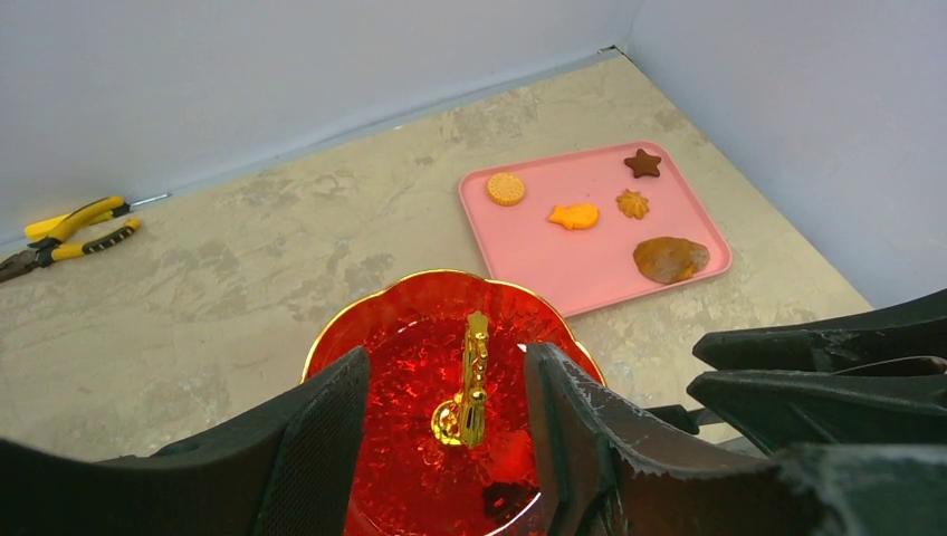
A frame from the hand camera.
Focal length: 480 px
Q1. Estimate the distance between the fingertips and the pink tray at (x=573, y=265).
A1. 441 mm

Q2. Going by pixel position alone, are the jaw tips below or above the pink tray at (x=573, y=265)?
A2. below

